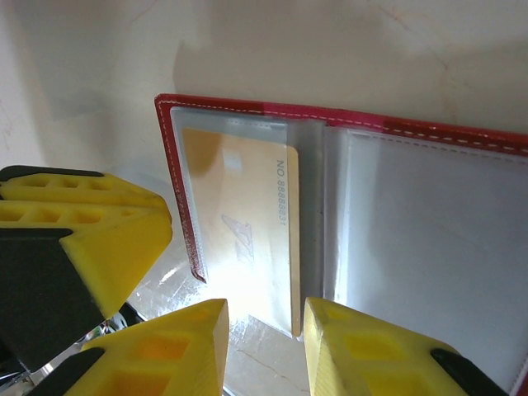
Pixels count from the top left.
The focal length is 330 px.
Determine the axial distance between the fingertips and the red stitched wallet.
12 millimeters.

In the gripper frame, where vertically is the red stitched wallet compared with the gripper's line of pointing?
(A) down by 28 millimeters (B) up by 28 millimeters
B

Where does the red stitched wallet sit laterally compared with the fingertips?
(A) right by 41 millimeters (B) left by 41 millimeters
A

